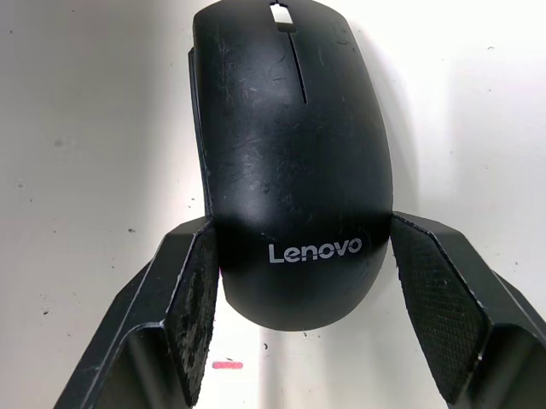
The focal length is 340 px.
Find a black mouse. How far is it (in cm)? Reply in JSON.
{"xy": [294, 158], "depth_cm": 9.0}
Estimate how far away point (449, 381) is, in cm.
6.6
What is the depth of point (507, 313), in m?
0.056
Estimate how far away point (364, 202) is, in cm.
9.3
